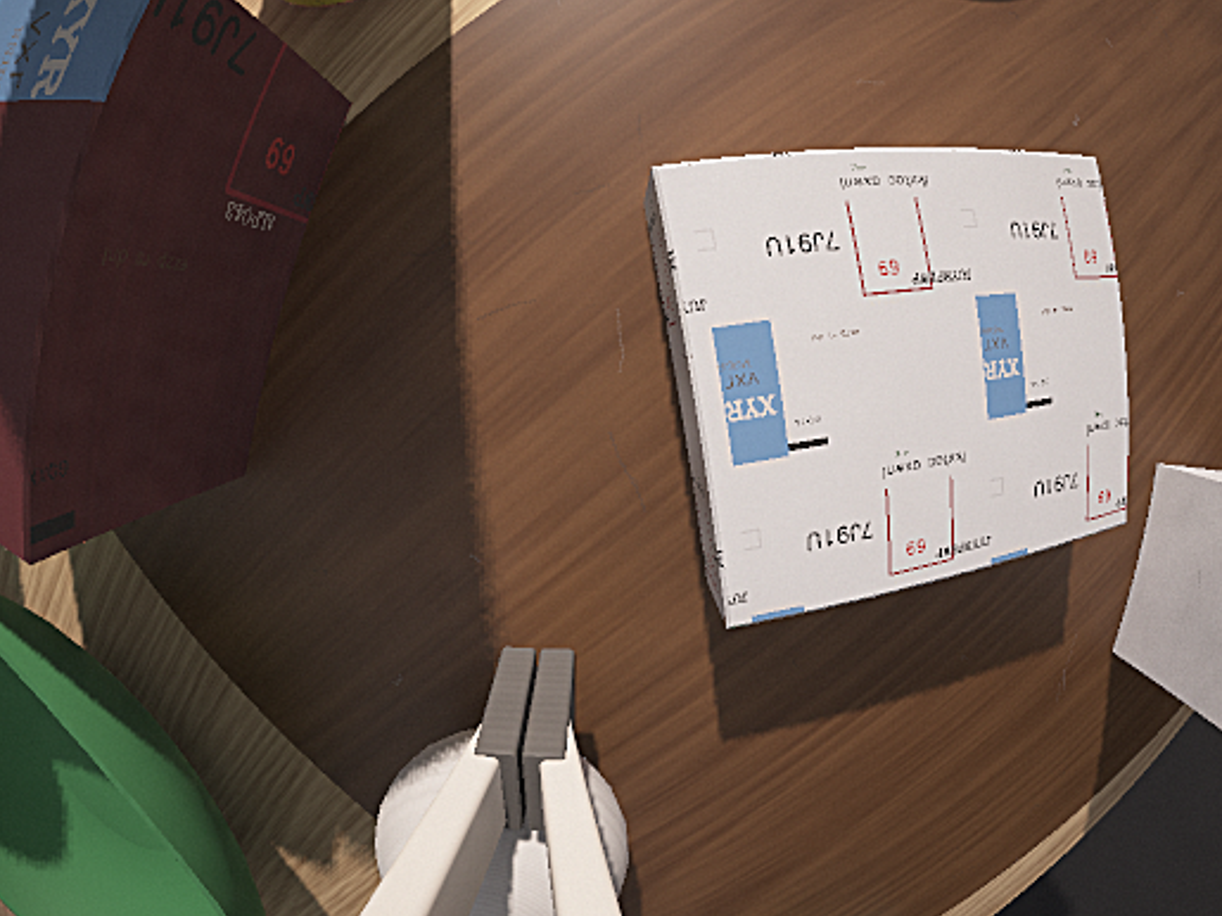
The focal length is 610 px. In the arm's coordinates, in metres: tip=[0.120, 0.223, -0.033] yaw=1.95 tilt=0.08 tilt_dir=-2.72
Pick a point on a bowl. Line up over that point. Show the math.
Bowl: pixel (72, 803)
Going straight down, the gripper lands at: (548, 644)
Offset right in the picture ≈ -0.207 m
Offset up in the picture ≈ -0.101 m
Picture right, in the arm's axes = (cos(yaw), sin(yaw)) = (cos(1.95), sin(1.95)) = (-0.370, 0.929)
Picture up, in the arm's axes = (-sin(yaw), cos(yaw)) = (-0.929, -0.370)
Move = offset right * picture right + offset up * picture up = -0.207 * (-0.370, 0.929) + (-0.101) * (-0.929, -0.370) = (0.170, -0.155) m
Goal = tip + move = (0.120, 0.223) + (0.170, -0.155) = (0.290, 0.068) m
Length of the move = sqrt(0.170^2 + (-0.155)^2) = 0.230 m
Lined up already (within 0.02 m)? 0.230 >= 0.02, so no
